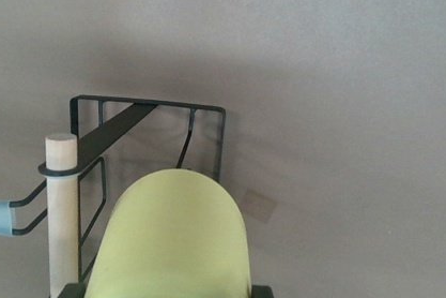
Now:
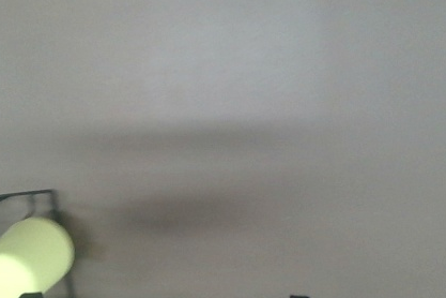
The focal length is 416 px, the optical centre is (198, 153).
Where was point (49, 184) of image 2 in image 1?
[220, 100]
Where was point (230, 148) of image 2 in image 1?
out of view
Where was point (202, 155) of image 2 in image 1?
out of view
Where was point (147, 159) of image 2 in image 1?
[378, 96]
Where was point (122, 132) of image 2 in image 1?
[355, 48]
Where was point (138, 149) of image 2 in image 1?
[370, 79]
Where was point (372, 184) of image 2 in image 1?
out of view
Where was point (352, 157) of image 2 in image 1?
out of view
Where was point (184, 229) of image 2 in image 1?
[396, 208]
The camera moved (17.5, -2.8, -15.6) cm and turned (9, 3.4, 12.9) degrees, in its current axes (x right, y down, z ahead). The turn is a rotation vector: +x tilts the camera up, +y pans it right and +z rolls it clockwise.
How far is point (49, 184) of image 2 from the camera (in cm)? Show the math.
In image 1: (220, 100)
Lens distortion: small
Corrected for the turn = (220, 100) rotated by (-9, -3.4, -12.9) degrees = (190, 164)
Parallax in x = 190 - 49 = 141 px
Pixels from centre = 190 - 198 = -8 px
Depth = (focal length * move right - pixels from centre * move ahead) / parallax = (416 * 17.5 - (-8) * (-15.6)) / 141 = (7280 - 124.8) / 141 = 7155.2 / 141 = 50.7 cm
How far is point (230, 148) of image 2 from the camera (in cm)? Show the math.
In image 1: out of view, so can't triangulate
Estimated depth ≈ 48.8 cm
